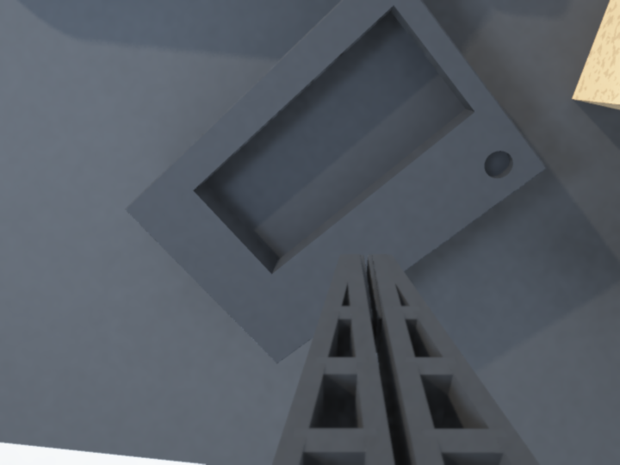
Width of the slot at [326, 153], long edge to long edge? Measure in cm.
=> 4.1
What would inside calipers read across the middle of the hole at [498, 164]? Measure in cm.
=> 0.9
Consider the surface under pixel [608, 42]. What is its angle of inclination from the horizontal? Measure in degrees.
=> 90
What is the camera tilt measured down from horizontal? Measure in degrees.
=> 71
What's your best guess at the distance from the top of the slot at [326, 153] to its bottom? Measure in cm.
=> 1.4
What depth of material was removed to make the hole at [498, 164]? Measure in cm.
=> 0.4
